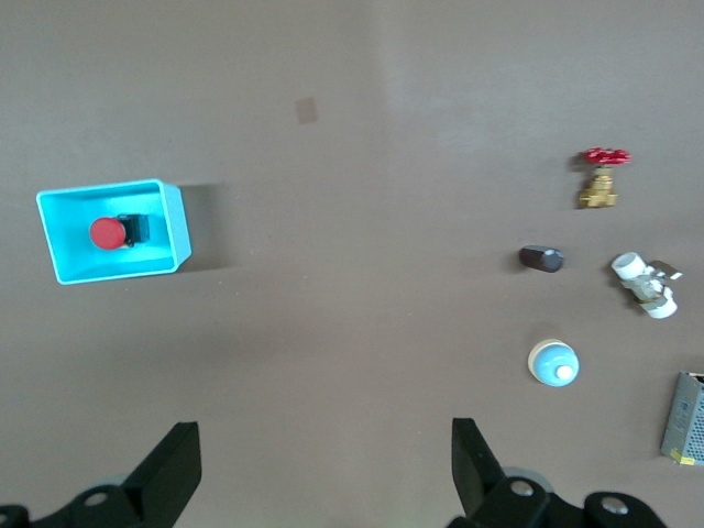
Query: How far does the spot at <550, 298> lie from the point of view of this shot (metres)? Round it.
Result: 0.59
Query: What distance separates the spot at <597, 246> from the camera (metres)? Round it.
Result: 0.58
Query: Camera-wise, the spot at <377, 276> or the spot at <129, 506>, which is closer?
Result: spot at <129, 506>
